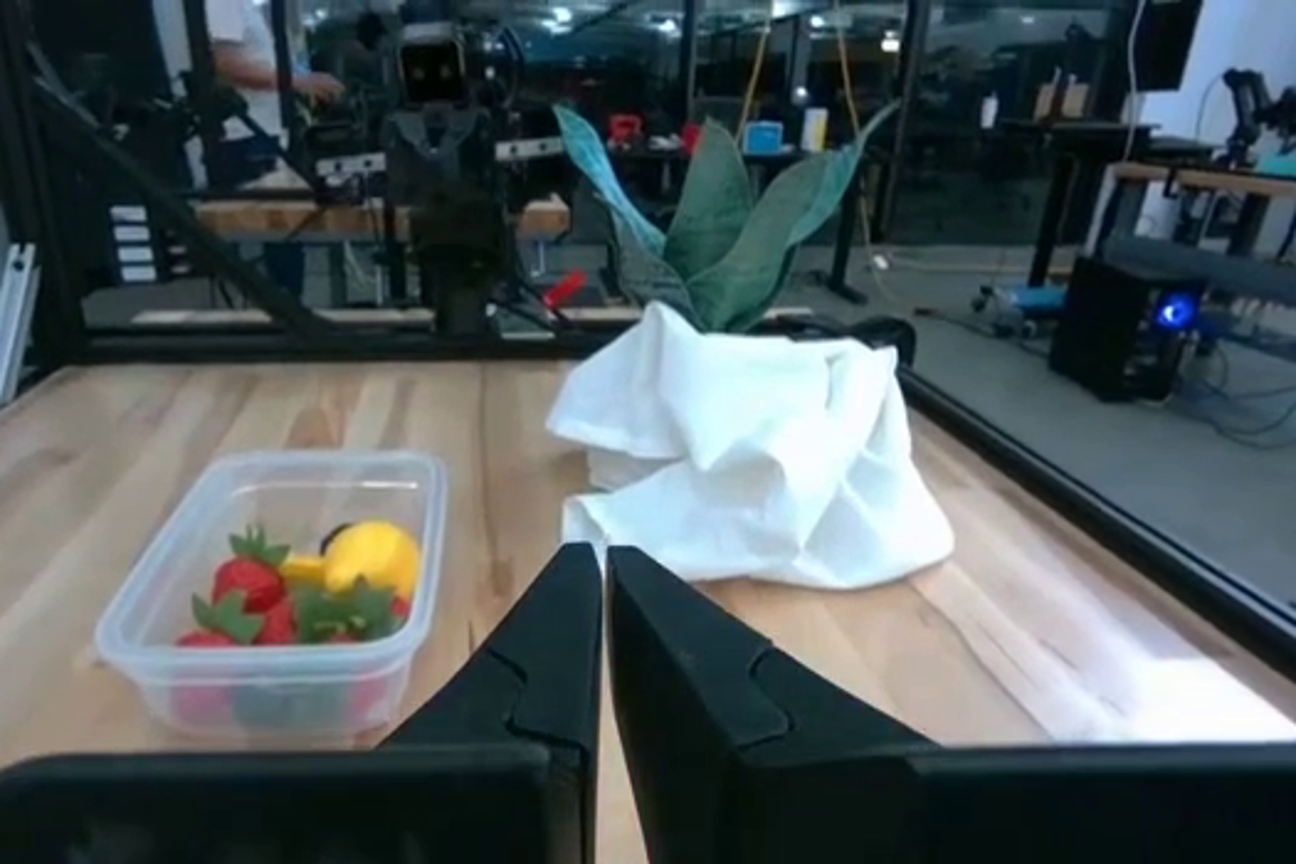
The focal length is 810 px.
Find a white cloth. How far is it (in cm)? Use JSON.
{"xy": [741, 430], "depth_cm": 41.6}
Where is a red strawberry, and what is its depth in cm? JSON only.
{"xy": [277, 618], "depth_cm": 32.9}
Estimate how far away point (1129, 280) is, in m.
2.868
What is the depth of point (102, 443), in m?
0.555
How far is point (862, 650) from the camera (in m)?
0.362
